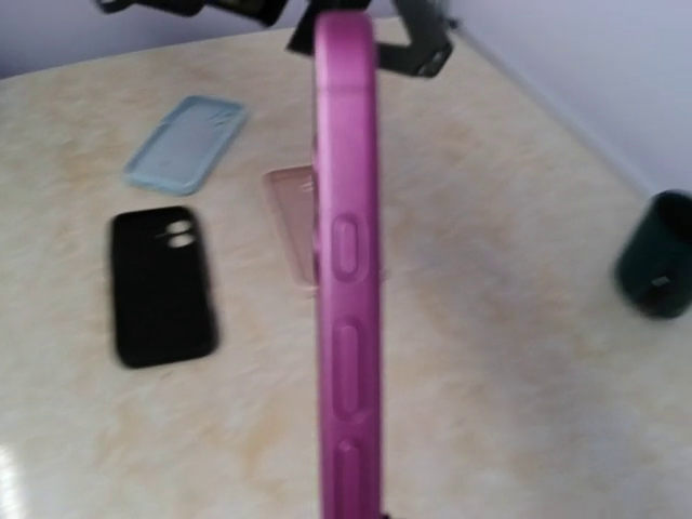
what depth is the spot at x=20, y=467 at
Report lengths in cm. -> I'd estimate 31.4 cm.
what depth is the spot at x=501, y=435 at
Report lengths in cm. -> Around 37.5 cm.
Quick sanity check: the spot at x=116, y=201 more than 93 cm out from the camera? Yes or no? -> No.
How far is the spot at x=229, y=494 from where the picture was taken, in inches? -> The depth is 12.8 in.
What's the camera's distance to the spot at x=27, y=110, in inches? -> Approximately 22.3 in.
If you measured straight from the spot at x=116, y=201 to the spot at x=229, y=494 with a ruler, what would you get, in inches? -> It's about 11.4 in.
